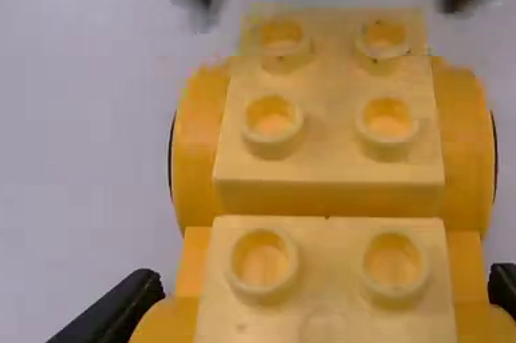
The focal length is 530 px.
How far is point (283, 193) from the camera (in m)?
0.07
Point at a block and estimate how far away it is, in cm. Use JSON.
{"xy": [327, 323], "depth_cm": 6.2}
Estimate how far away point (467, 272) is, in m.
0.08
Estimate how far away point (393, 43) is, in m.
0.08
